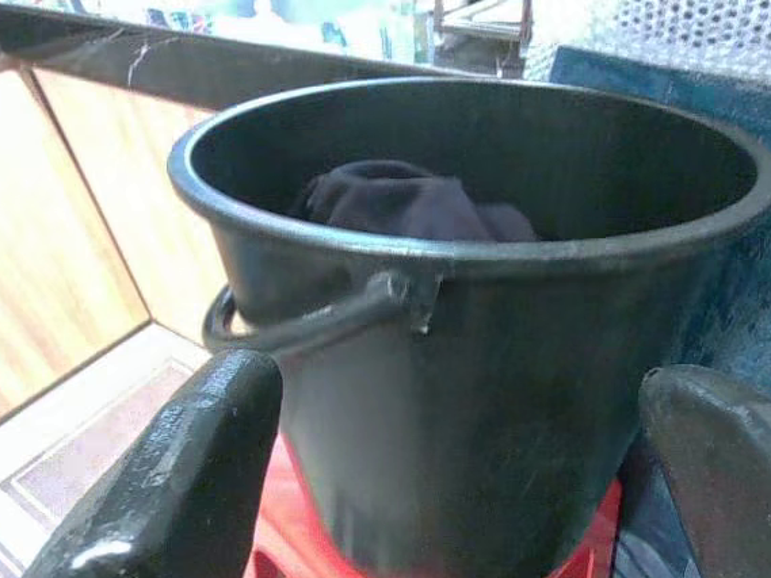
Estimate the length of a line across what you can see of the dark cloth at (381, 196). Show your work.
Actual span ≈ 14.8 cm
Opposite edges: (306, 187), (520, 213)
Apparent span = √((520 - 306)² + (213 - 187)²) = 216 px
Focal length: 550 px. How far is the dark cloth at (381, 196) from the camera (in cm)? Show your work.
Depth = focal length × actual span / apparent span = 550 × 14.8 / 216 = 37.7 cm
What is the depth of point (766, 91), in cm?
31.8
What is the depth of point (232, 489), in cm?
7.4
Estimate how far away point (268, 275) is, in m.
0.214
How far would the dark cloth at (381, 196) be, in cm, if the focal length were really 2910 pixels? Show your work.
Depth = focal length × actual span / apparent span = 2910 × 14.8 / 216 = 199.4 cm
